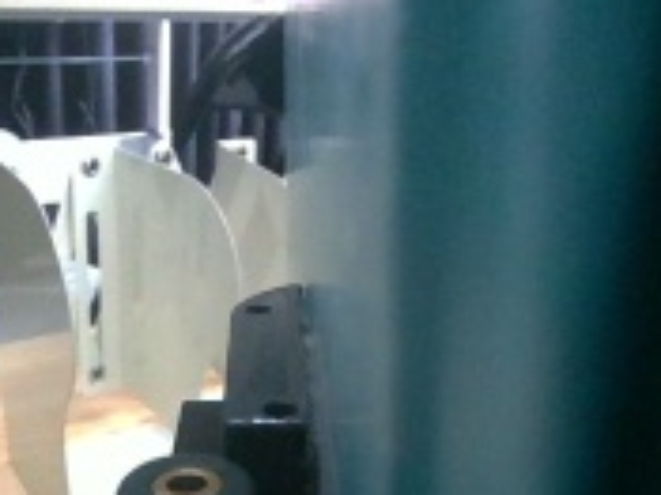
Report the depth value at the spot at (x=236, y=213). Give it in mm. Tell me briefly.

The camera sees the spot at (x=236, y=213) at a depth of 436 mm.

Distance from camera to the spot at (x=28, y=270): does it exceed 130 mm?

yes

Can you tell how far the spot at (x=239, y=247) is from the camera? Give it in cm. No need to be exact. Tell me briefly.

The spot at (x=239, y=247) is at a depth of 43 cm.

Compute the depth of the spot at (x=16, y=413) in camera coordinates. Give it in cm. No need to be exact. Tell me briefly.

The spot at (x=16, y=413) is at a depth of 37 cm.

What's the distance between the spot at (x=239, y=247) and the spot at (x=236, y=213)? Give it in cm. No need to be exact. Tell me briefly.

The distance separating the spot at (x=239, y=247) and the spot at (x=236, y=213) is roughly 2 cm.

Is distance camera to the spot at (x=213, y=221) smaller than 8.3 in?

no

